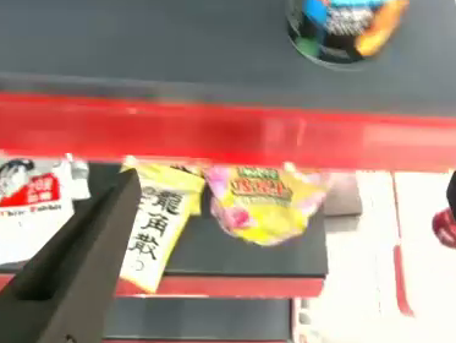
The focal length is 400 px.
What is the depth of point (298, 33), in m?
0.232
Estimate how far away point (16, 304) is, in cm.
7.2
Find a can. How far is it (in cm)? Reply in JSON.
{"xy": [345, 9], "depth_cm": 20.1}
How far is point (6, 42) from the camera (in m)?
0.224
